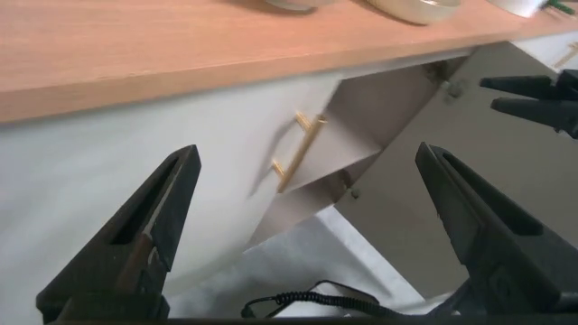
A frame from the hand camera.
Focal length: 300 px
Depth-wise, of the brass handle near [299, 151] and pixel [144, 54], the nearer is pixel [144, 54].
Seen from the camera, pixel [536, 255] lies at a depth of 7 cm.
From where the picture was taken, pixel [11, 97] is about 11 cm away.
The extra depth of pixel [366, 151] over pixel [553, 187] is 22 cm.
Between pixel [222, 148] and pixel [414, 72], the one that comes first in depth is pixel [222, 148].
